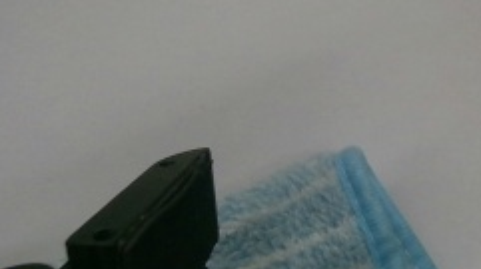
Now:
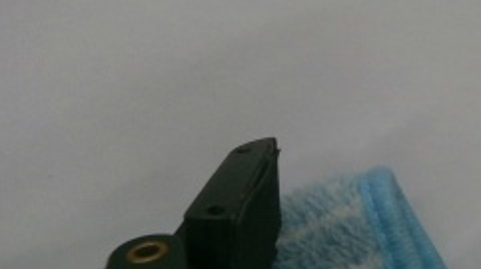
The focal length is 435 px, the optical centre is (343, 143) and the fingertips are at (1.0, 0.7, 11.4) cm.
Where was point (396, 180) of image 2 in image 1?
[366, 160]
